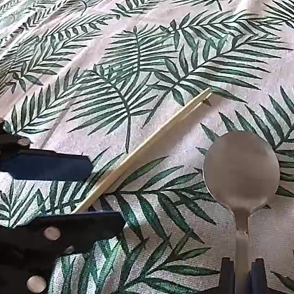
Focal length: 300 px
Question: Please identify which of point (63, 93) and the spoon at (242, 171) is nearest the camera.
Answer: spoon at (242, 171)

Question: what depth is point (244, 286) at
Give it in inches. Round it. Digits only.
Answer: 4

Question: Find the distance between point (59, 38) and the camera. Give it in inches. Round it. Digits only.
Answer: 15

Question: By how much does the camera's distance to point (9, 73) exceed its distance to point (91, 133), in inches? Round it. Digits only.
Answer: 5

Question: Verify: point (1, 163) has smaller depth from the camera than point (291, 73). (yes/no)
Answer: yes

